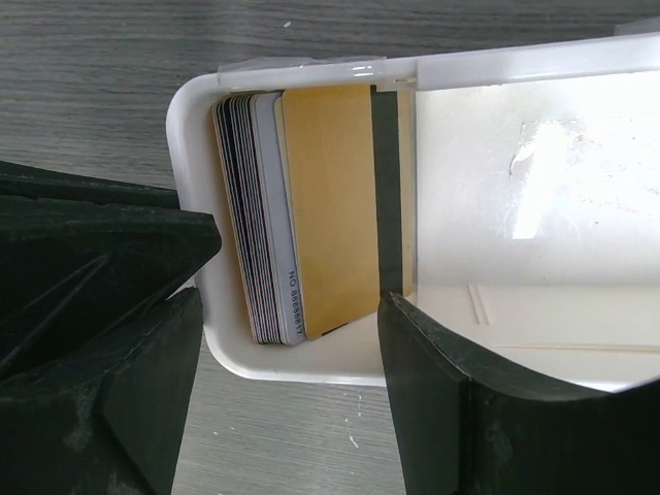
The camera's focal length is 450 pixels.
The spot at [166, 245] has a depth from the camera of 12.0 centimeters.
The spot at [299, 458] sits 24.5 centimeters from the camera.
Taking the spot at [514, 399] as the reference, the spot at [110, 351] is farther away by 2.9 centimeters.
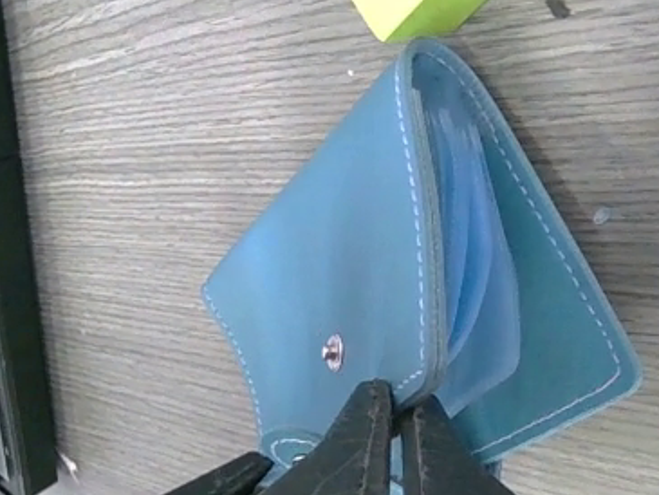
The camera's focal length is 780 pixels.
The spot at [237, 18] has a depth from the camera of 20.8 centimeters.
The spot at [172, 365] sits 27.2 centimeters from the camera.
Taking the spot at [454, 315] as the reference, the spot at [78, 246] is farther away by 14.6 centimeters.
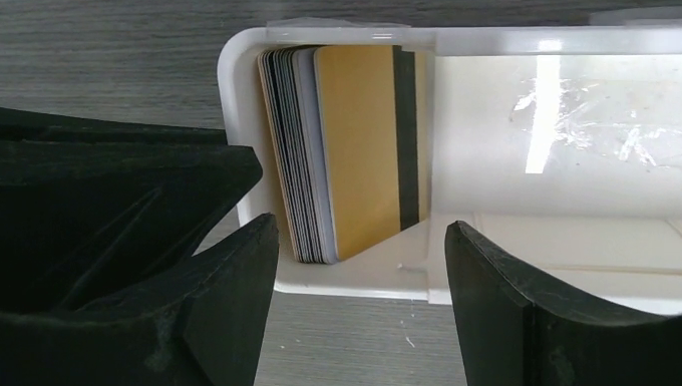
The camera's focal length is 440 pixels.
The spot at [642, 292] has a depth from the camera of 15.5 centimeters.
The spot at [101, 299] sits 8.3 centimeters from the camera.
Taking the spot at [116, 368] as the reference, the spot at [41, 245] is farther away by 5.0 centimeters.
